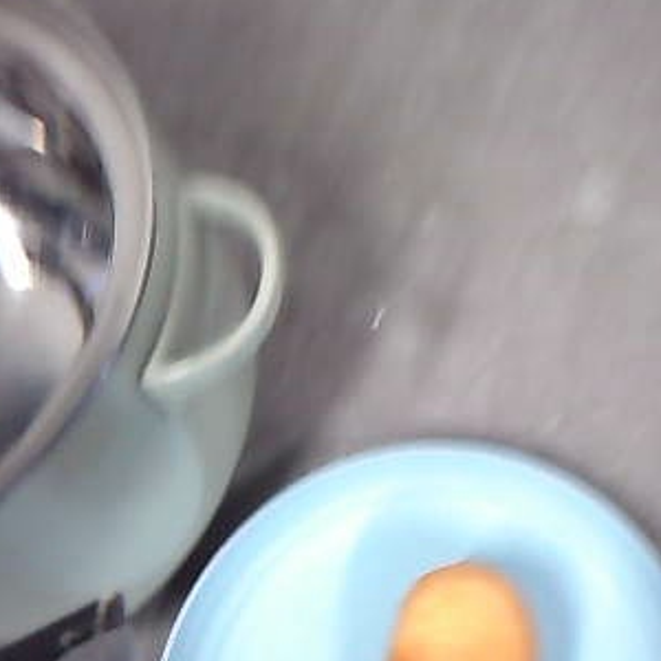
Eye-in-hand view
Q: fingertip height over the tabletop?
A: 10.1 inches
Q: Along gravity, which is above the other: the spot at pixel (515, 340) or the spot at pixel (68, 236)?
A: The spot at pixel (68, 236)
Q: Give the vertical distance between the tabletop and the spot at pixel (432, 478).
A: 0.7 inches
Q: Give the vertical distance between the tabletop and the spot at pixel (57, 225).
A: 1.9 inches
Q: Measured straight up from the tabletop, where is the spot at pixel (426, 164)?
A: 0.0 inches
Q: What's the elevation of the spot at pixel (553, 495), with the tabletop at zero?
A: 0.8 inches
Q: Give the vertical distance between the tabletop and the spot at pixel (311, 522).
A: 0.6 inches
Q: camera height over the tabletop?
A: 15.4 inches
